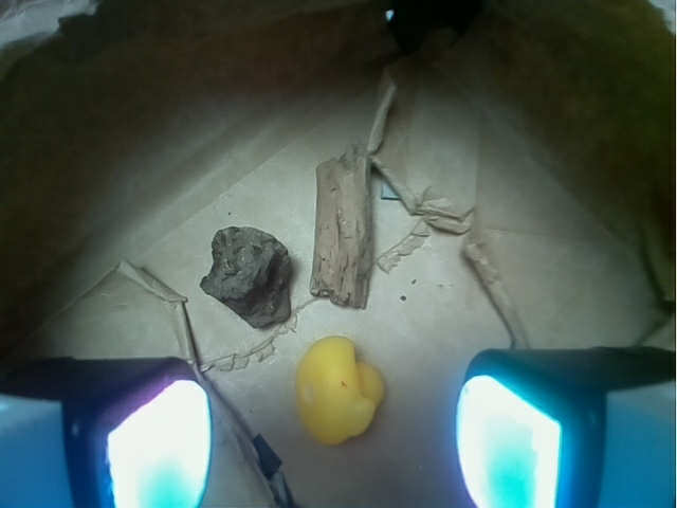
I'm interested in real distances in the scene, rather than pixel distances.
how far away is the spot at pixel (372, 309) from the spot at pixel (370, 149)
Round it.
7cm
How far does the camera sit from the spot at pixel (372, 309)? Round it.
14cm
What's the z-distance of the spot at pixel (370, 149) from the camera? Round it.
15cm
